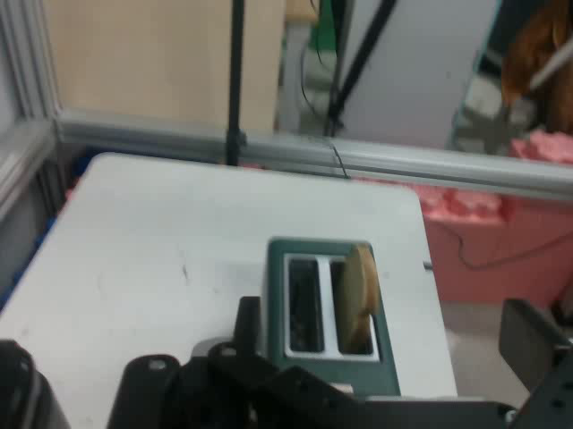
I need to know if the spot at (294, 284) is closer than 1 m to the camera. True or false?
true

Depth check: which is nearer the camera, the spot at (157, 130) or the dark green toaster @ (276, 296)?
dark green toaster @ (276, 296)

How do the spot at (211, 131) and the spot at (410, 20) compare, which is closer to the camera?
spot at (211, 131)

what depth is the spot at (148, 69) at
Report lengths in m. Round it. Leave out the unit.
1.11

